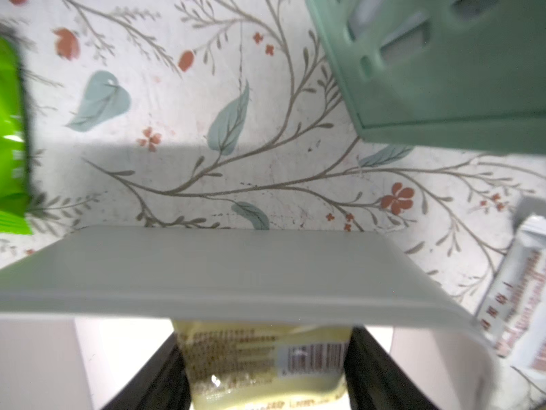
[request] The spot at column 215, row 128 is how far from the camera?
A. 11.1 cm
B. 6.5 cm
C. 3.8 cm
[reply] A
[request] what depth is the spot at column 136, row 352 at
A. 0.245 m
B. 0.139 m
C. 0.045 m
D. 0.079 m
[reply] B
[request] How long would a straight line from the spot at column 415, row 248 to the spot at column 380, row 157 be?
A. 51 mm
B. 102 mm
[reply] A
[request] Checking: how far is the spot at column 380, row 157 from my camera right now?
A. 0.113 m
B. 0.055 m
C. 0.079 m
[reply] A
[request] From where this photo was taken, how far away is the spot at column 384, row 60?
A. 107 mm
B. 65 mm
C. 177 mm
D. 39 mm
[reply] B
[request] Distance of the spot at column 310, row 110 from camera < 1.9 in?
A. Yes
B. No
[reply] B
